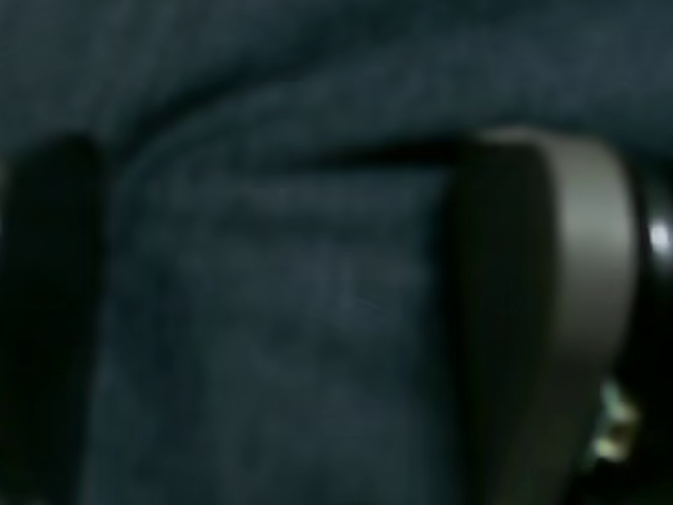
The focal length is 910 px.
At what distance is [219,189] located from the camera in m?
0.109

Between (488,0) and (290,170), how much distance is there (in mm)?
33

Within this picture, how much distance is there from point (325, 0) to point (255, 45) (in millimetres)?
10

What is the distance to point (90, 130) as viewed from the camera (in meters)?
0.109

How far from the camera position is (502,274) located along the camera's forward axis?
9.4cm

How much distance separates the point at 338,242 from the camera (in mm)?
108

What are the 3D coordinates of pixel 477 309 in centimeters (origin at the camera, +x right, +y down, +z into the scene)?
(1.5, 0.6, 10.0)

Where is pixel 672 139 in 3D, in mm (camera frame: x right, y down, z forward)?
(40, -14, 110)

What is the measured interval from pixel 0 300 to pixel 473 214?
51mm

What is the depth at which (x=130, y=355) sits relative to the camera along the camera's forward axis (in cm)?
10.7

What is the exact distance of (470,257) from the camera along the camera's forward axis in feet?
0.337

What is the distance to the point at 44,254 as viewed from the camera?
0.090m

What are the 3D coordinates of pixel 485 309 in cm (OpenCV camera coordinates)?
(1.6, 0.6, 9.8)

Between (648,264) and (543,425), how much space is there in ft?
0.059

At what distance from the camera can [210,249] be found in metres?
0.108

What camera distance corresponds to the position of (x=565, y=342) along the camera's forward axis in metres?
0.083

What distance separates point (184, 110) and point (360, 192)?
0.078 ft
